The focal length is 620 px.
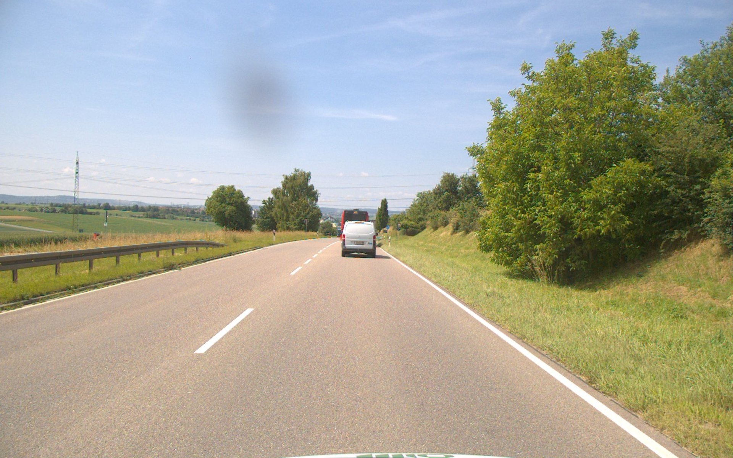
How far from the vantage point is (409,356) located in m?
7.42

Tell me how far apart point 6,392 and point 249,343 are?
301 centimetres

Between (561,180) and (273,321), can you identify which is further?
(561,180)

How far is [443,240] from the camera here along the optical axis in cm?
5568

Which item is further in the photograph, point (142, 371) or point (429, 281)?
point (429, 281)

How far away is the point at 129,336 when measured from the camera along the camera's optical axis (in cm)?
858

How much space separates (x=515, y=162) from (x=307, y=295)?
8974 mm

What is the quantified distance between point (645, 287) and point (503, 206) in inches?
202

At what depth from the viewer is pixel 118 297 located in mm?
13116

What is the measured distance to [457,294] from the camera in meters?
14.2

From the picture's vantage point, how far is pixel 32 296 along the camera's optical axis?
1202 centimetres

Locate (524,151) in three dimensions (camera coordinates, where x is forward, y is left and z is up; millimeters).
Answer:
(19347, -4780, 2215)

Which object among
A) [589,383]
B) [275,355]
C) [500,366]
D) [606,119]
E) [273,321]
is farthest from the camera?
[606,119]

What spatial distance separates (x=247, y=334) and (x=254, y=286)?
6.88 metres

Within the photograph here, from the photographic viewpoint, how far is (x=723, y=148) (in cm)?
1930

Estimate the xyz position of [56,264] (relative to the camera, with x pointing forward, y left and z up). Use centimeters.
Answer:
(1560, 799, -95)

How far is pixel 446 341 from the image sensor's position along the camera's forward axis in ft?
27.9

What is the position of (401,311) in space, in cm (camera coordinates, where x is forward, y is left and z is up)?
(1133, -53, -151)

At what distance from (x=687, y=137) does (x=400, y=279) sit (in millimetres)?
8700

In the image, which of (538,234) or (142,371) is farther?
(538,234)

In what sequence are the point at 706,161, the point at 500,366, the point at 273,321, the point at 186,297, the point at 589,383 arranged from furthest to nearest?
1. the point at 706,161
2. the point at 186,297
3. the point at 273,321
4. the point at 500,366
5. the point at 589,383

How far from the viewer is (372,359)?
23.5 feet

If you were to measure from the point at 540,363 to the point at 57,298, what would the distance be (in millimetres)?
10119
